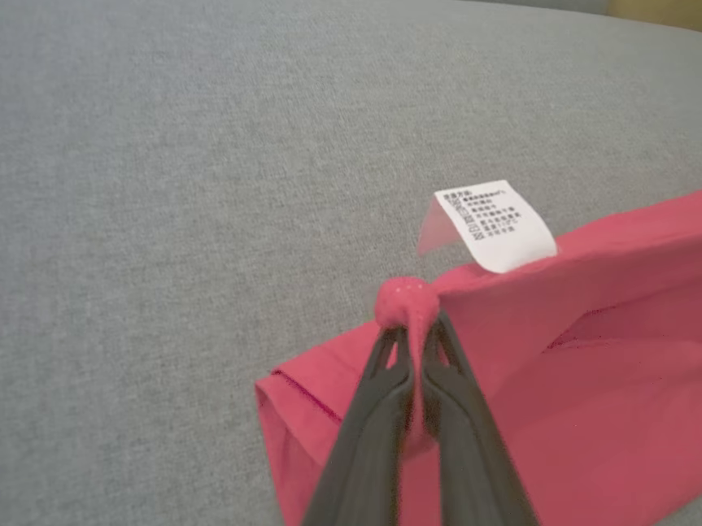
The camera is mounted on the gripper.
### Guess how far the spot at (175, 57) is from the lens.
approximately 236 mm

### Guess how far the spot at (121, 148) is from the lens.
approximately 200 mm

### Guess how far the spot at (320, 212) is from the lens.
approximately 195 mm

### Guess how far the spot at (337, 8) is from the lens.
approximately 286 mm

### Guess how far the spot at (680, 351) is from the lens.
approximately 183 mm

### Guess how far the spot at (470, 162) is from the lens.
approximately 222 mm

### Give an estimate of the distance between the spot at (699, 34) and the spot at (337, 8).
approximately 454 mm

